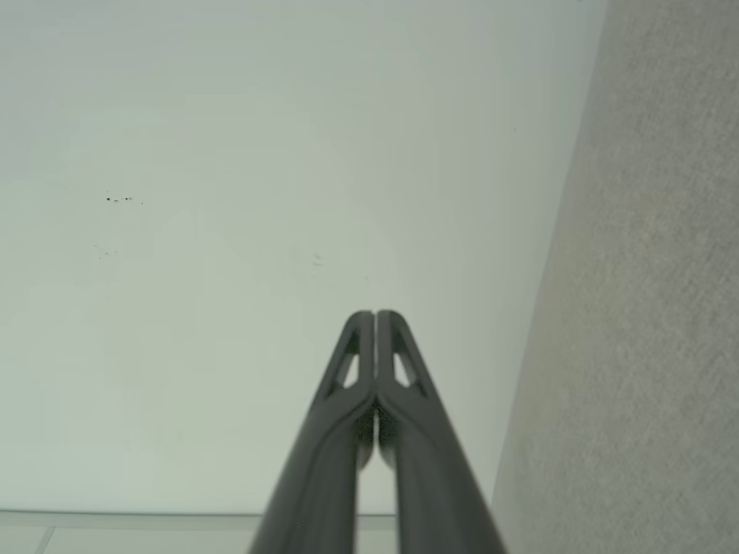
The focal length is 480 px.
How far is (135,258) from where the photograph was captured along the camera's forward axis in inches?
23.28

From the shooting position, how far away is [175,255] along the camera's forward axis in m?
0.590

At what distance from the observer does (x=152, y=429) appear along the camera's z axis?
28.15 inches

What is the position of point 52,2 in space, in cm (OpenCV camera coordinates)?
(-31.4, -27.3, 47.5)

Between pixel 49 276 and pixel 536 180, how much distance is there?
0.603 meters

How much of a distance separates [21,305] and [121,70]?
1.086 ft

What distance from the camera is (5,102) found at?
506 mm

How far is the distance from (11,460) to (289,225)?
61.2cm

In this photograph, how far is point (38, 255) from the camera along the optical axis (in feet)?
1.904

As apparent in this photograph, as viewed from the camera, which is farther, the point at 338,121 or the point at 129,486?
the point at 129,486

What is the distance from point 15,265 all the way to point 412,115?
512 mm

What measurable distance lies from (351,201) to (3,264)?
435 mm

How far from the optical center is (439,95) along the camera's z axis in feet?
1.715

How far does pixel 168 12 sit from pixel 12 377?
1.749 ft

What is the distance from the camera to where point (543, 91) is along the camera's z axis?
529mm

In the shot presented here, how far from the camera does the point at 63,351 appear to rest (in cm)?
64.3

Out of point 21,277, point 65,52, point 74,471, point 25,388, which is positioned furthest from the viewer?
point 74,471

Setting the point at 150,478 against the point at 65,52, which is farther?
the point at 150,478

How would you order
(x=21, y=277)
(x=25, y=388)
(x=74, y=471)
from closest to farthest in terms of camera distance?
(x=21, y=277)
(x=25, y=388)
(x=74, y=471)

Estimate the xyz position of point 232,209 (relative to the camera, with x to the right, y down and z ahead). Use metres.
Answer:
(-0.161, -0.079, 0.567)

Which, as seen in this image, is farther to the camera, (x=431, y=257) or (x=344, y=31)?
(x=431, y=257)

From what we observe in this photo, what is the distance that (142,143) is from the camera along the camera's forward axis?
20.92 inches

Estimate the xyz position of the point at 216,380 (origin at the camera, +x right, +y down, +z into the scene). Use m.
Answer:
(-0.218, 0.148, 0.676)
